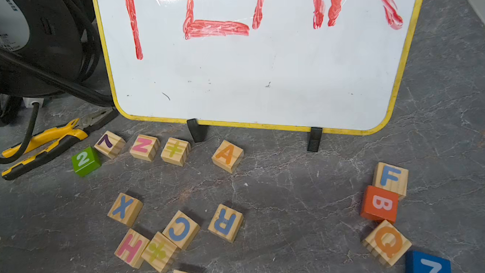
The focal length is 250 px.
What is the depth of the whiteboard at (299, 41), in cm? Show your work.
Actual size ~ 35.5 cm
Opposite edges: (102, 41), (410, 41)
Size in the image = 410 - 102 = 308 px
Distance from the camera = focal length * actual size / size in the image = 250 * 35.5 / 308 = 28.8 cm
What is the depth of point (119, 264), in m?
0.282
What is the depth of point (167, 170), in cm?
33.2
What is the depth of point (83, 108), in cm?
41.8
